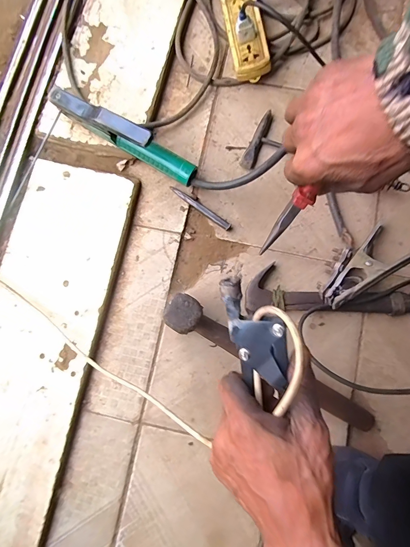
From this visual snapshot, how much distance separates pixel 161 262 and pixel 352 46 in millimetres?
537

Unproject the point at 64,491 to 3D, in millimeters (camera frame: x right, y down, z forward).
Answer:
(-205, 318, 467)

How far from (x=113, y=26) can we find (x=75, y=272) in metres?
0.476

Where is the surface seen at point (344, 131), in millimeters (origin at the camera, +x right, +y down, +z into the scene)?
(91, -93, 210)

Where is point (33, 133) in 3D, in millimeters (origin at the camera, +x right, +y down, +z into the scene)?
(-297, -242, 554)

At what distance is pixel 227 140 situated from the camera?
561 mm

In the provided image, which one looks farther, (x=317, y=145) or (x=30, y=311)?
(x=30, y=311)

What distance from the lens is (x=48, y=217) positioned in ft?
1.765

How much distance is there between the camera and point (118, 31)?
0.603 m

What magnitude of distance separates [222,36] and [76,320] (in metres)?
0.584

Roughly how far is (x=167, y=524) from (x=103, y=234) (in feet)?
1.454

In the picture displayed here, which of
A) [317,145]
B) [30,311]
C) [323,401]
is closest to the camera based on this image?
[317,145]

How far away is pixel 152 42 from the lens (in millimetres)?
594

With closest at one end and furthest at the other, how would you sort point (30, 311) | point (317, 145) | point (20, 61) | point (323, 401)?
point (317, 145)
point (323, 401)
point (30, 311)
point (20, 61)

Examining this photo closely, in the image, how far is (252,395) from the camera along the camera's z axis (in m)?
0.265

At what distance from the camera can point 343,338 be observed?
494 mm

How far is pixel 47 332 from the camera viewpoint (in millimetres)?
500

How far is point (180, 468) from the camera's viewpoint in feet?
1.527

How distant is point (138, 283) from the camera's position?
0.521 metres

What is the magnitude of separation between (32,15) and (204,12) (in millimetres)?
323

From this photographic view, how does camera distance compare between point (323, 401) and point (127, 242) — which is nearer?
point (323, 401)

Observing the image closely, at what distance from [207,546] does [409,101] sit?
0.567 m

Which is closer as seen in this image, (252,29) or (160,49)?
(252,29)
